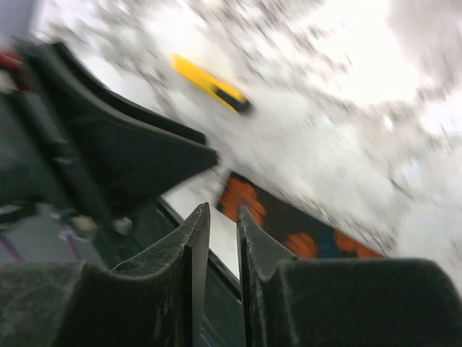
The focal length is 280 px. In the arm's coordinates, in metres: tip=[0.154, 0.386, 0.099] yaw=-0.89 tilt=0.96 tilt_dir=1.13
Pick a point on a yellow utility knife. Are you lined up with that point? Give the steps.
Yellow utility knife: at (212, 86)
Spot straight below the gripper: (286, 195)
Offset right in the picture ≈ -0.060 m
Offset up in the picture ≈ 0.093 m
Picture right, in the arm's axes = (cos(yaw), sin(yaw)) = (cos(-0.89), sin(-0.89)) = (0.629, -0.777)
Picture up, in the arm's axes = (-sin(yaw), cos(yaw)) = (0.777, 0.629)
Move = offset right · picture right + offset up · picture up = -0.060 · (0.629, -0.777) + 0.093 · (0.777, 0.629) = (0.035, 0.105) m
Goal = tip + move = (0.154, 0.386) + (0.035, 0.105) = (0.189, 0.491) m
Distance to move = √(0.035² + 0.105²) = 0.111 m
Lined up (within 0.02 m)? 0.111 ≥ 0.02, so no
